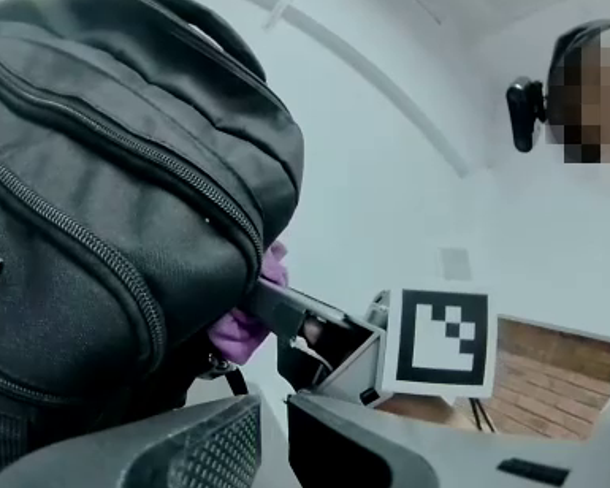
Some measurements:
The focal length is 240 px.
Tell me the distance between the camera and the cloth at pixel (249, 320).
(1) 432 millimeters
(2) 113 millimeters
(3) 276 millimeters
(4) 176 millimeters
(4)
From where this photo was taken, how far away is pixel (363, 106)?
(1) 994 millimeters
(2) 228 millimeters
(3) 2074 millimeters
(4) 476 millimeters
(1)
Which one is deeper in the image, pixel (444, 192) or pixel (102, 176)?
(1) pixel (444, 192)
(2) pixel (102, 176)
(1)
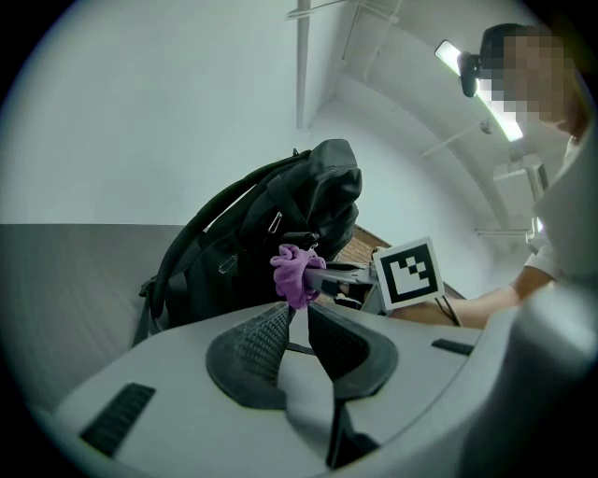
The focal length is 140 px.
Tell me the distance between the camera and the black backpack at pixel (263, 232).
(1) 296 millimeters
(2) 192 millimeters
(2)
From where this photo was taken, how far away is pixel (263, 151)?
(1) 608 millimeters
(2) 1094 millimeters
(2)
Which one is deeper in the image, the bunched purple cloth at pixel (294, 271) or pixel (402, 198)?
(1) pixel (402, 198)
(2) the bunched purple cloth at pixel (294, 271)
(1)
